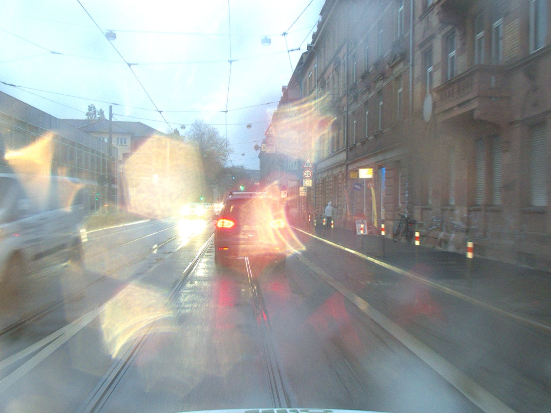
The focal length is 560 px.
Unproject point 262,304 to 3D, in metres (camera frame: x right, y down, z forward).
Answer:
(-0.31, 2.17, 13.00)

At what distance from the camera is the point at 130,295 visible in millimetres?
9124

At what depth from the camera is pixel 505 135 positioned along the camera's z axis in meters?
14.7

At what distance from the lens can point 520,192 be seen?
14.2 m

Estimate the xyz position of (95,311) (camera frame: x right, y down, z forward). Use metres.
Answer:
(-2.49, 1.39, 7.62)

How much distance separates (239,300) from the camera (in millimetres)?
12977

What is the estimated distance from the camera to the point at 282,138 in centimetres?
3524

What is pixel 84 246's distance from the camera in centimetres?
1235

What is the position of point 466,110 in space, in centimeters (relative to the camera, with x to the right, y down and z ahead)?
(522, -251, 1539)

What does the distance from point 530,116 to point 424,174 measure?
25.8 feet

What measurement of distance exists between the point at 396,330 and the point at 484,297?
3426 millimetres

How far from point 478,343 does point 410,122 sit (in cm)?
1411

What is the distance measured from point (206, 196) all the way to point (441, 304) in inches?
227

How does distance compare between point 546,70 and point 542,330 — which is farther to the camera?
point 546,70

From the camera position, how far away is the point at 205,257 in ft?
42.8

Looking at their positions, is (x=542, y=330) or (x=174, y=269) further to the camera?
(x=174, y=269)

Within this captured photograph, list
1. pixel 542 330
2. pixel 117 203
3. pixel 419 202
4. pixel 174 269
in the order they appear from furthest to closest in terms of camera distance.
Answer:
pixel 117 203
pixel 419 202
pixel 174 269
pixel 542 330

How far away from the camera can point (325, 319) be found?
7.52 meters

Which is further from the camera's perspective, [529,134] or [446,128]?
[446,128]

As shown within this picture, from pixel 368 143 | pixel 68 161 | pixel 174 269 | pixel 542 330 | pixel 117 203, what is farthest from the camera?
pixel 117 203

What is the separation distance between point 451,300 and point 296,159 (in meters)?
25.5

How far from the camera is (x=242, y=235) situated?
13.1m

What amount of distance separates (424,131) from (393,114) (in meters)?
4.06
